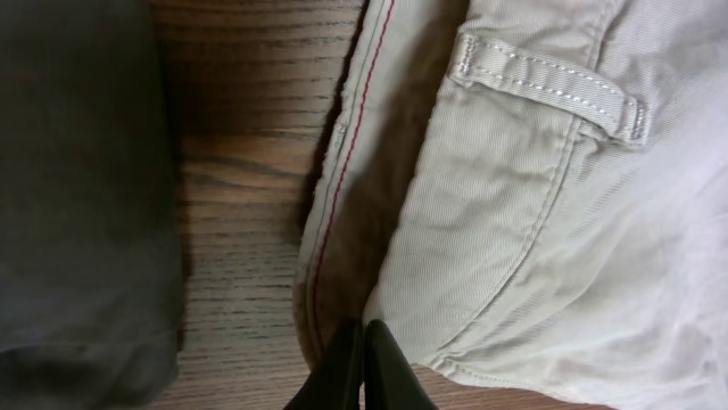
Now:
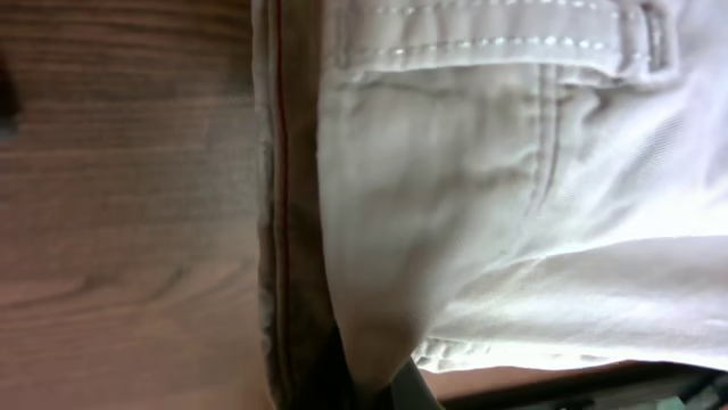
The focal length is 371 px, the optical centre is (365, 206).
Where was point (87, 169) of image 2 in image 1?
[213, 394]
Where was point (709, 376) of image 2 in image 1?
out of view
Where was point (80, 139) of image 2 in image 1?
[217, 370]
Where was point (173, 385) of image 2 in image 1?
out of view
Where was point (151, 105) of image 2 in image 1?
[286, 341]
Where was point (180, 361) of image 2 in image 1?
out of view
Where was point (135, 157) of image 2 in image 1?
[259, 382]
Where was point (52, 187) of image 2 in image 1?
out of view
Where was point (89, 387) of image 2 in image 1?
out of view
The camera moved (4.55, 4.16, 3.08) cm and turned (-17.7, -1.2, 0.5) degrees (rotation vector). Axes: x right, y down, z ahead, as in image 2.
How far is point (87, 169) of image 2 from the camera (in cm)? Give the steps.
In image 1: (213, 394)
Lens distortion: small
Corrected for the turn = (213, 394) rotated by (17.7, 1.2, -0.5) degrees = (237, 266)
Shift in x = 237 - 87 = 150 px
Pixels from centre = 237 - 365 = -128 px
Depth = (focal length × move right - pixels from centre × move ahead) / shift = (371 × 4.55 - (-128) × 3.08) / 150 = (1688.05 - (-394.24)) / 150 = 2082.29 / 150 = 13.9 cm
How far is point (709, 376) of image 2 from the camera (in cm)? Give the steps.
In image 1: out of view, so can't triangulate
Depth by eye ≈ 37.9 cm
